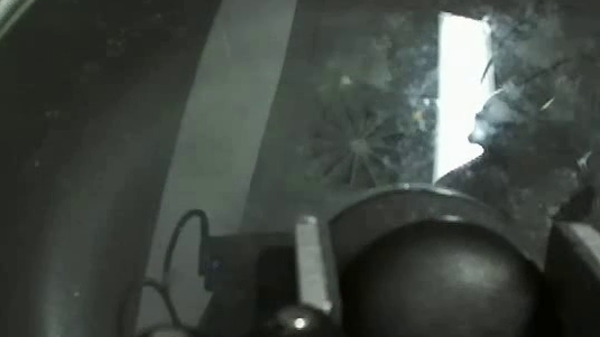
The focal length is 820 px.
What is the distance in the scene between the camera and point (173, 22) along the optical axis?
19.8 cm

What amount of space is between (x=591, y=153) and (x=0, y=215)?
0.14 meters

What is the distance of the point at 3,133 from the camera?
0.629 feet

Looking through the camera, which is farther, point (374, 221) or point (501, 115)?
point (501, 115)

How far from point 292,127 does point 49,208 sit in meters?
0.06

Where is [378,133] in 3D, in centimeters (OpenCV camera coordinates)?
(1.9, -0.8, 19.8)

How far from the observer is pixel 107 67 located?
0.20 meters

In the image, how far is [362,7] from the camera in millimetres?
201

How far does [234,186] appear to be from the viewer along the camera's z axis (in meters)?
0.20

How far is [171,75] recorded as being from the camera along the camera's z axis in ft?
0.65

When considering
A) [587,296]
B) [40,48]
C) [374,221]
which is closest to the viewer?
[587,296]

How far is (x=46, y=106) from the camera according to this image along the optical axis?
0.638 ft

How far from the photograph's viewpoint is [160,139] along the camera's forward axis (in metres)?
0.20

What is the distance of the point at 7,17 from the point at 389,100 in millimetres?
90

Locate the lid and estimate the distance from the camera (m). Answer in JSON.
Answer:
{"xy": [376, 36], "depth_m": 0.200}

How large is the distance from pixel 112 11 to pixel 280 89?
4.4 cm

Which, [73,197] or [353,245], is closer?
[353,245]

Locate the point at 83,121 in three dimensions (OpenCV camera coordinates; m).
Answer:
(-0.052, -0.011, 0.198)
